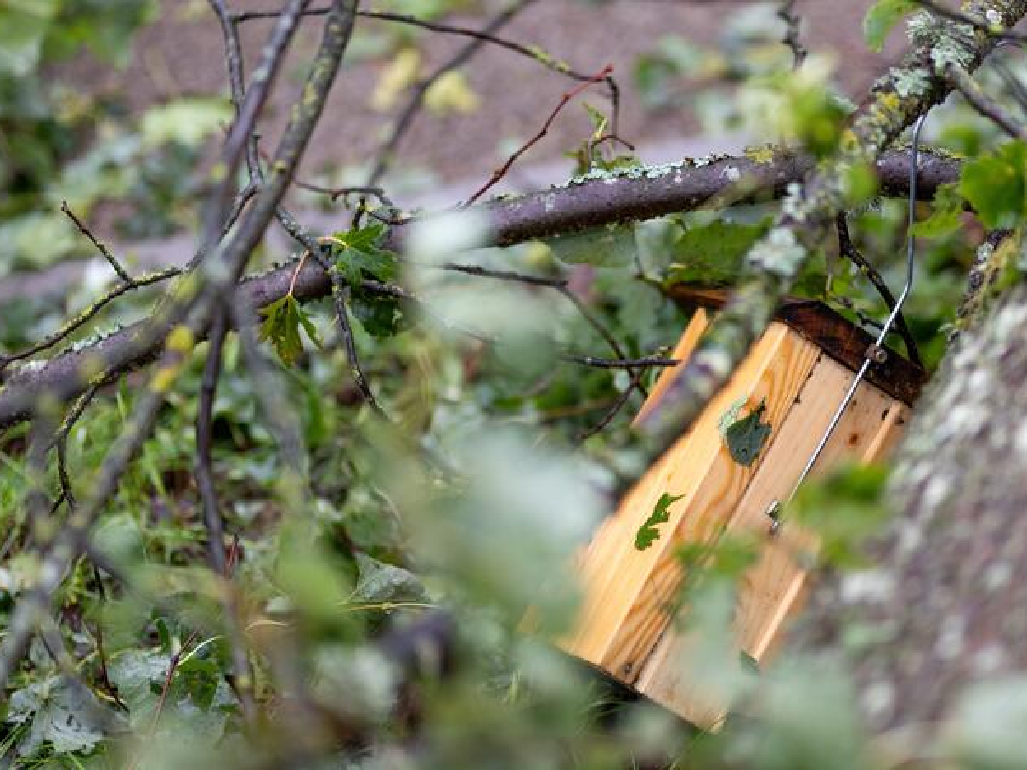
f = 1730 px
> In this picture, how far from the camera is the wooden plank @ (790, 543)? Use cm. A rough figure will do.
99 cm
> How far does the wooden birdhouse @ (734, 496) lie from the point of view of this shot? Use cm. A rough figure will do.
103 cm
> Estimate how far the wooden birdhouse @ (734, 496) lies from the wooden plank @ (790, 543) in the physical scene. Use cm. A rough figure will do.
6 cm
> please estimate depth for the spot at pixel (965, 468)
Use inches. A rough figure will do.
31 in
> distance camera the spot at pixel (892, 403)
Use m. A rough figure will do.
1.06 m
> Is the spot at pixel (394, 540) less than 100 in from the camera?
Yes
